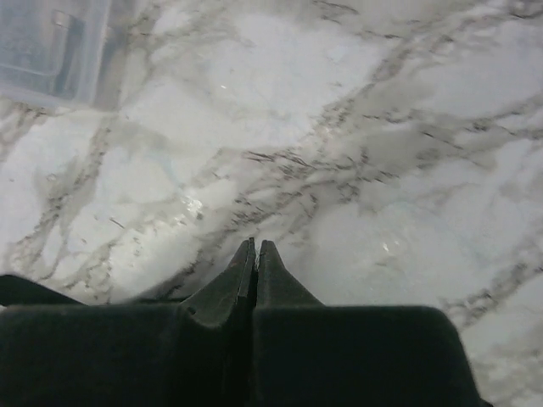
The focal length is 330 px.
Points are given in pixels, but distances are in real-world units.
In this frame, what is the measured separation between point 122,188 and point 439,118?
208 millimetres

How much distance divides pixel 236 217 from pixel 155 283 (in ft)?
0.234

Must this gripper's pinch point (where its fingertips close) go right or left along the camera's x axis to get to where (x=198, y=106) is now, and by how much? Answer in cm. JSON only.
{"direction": "left", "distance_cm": 4.2}

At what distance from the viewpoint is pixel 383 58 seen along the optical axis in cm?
20.4

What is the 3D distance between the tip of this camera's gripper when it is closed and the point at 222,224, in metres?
0.074

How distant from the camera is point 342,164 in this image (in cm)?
21.1

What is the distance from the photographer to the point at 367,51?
0.668 ft

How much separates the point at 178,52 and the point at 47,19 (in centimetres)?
7.9

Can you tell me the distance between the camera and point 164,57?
0.208m

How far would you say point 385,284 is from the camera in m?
0.217

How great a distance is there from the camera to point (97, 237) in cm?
22.1

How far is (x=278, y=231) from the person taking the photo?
217mm

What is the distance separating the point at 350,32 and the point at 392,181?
0.315 ft

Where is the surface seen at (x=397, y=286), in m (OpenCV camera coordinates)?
(0.081, 0.053, 0.217)

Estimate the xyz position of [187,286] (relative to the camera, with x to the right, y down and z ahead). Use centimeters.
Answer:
(-5.8, 5.4, 22.2)

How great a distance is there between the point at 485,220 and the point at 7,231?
31.8 cm

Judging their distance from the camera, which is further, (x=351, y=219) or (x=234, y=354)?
(x=351, y=219)

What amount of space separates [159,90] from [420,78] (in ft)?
0.538

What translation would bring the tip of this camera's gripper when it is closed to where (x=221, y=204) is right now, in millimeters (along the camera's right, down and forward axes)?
(-29, -20, 67)

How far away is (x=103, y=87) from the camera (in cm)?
21.0

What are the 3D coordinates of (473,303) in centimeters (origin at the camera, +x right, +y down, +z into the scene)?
(13.2, 6.4, 21.7)

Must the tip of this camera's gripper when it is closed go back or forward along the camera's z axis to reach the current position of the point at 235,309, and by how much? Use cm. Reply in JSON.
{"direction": "back", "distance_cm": 7.2}

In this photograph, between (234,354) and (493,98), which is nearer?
(234,354)

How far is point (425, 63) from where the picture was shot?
0.666 feet
